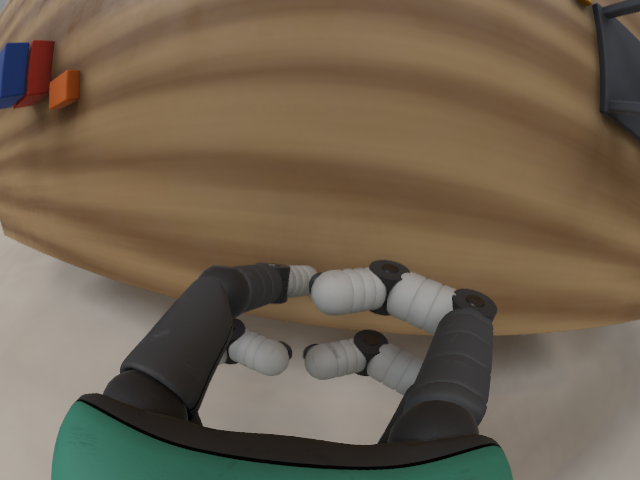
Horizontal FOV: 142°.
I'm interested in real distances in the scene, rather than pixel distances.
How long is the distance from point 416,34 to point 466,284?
15.2cm

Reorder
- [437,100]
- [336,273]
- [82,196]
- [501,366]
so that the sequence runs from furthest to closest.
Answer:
[501,366], [82,196], [437,100], [336,273]

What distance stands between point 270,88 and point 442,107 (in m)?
0.090

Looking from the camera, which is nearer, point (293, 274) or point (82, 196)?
point (293, 274)

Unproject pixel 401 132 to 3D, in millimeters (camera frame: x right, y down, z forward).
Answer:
(42, -55, 119)

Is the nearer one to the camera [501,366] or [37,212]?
[37,212]

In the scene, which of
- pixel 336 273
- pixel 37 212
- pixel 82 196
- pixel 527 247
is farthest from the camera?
pixel 37 212

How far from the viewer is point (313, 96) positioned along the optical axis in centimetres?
11.8

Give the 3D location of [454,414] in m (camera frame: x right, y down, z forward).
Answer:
(0.025, 0.033, 0.036)

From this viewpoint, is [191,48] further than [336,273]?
Yes

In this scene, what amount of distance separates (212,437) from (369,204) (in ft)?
0.417

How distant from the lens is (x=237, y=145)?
133 mm

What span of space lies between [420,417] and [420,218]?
115 millimetres

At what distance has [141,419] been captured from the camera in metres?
0.026

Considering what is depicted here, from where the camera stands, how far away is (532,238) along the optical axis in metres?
0.129

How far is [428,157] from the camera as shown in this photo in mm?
122

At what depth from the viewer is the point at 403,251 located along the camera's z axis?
0.478 ft

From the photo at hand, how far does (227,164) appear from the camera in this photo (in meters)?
0.138

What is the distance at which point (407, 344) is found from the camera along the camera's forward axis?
1.355ft

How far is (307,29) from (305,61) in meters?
0.019

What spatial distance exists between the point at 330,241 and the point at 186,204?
0.318 ft

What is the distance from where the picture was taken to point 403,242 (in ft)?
0.471

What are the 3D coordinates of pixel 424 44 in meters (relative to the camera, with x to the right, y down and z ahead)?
(0.053, -0.100, 0.097)
